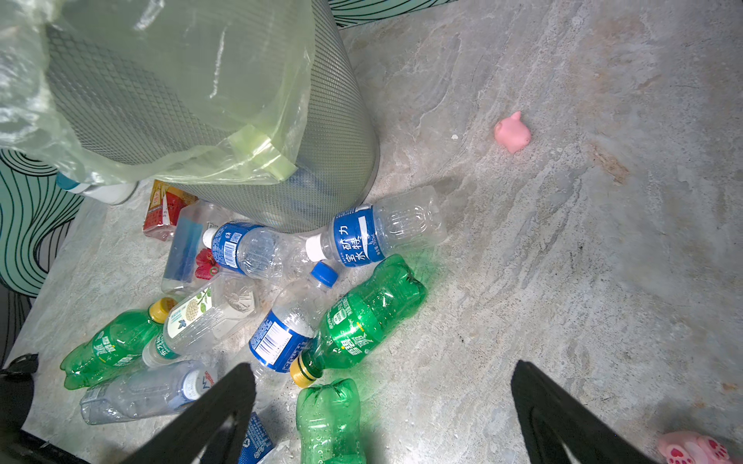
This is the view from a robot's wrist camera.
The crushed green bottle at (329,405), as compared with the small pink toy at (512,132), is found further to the left in the image.
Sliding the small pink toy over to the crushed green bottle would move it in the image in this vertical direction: down.
